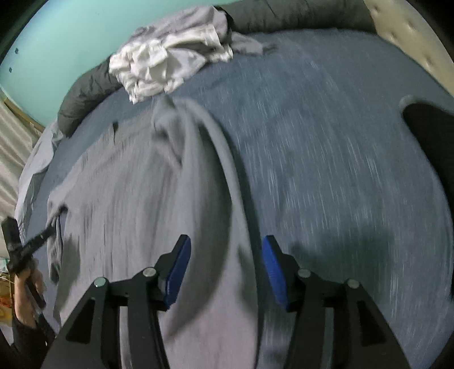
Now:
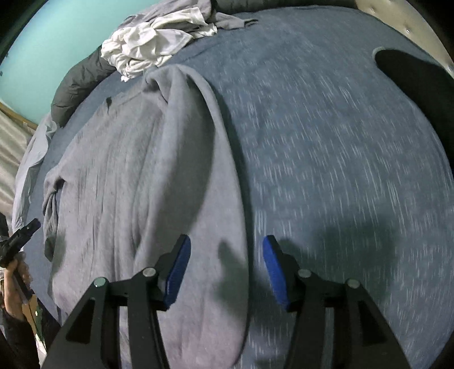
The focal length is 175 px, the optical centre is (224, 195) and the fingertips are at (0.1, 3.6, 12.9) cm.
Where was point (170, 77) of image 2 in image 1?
[183, 129]
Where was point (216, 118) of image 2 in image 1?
[232, 184]
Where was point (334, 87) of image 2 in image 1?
[360, 154]
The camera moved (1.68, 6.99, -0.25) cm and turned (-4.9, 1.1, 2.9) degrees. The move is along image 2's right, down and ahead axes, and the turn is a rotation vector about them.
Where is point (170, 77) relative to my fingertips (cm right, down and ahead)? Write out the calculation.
In image 1: (183, 129)
Lens distortion: too large to triangulate
Depth: about 19.3 cm
Right of the camera: about -7.4 cm
Down from the camera: about -16.4 cm
From the fingertips = (right, down, depth) - fingertips = (-7.4, -16.4, 19.3) - (0.1, 3.6, 12.9) = (-7.5, -20.0, 6.4) cm
Between the fingers? no
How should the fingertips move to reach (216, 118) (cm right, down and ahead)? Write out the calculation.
In image 1: (232, 184)
Lens distortion: too large to triangulate
Depth: about 18.4 cm
Right of the camera: about -0.8 cm
Down from the camera: about -8.7 cm
From the fingertips = (right, down, depth) - fingertips = (-0.8, -8.7, 18.4) - (0.1, 3.6, 12.9) = (-0.9, -12.3, 5.5) cm
Between the fingers? no
